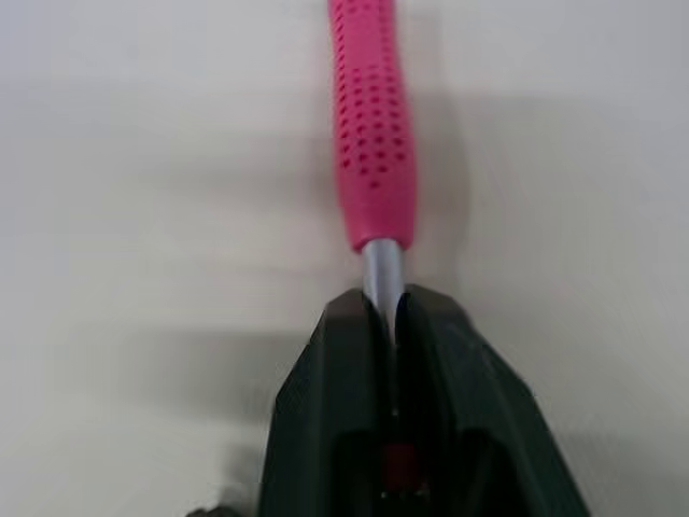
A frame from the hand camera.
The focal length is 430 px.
<question>Quick one: depth of the surface at (441, 221)? (Unit: millimetres) Return JSON.</question>
<answer>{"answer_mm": 105}</answer>
<question>What's the range from the camera to the surface at (273, 172)? (Unit: millimetres) Return JSON.</question>
<answer>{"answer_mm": 114}</answer>
<question>From the camera, how far is the surface at (278, 433)? (Unit: millimetres) Return JSON.</question>
<answer>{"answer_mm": 61}</answer>
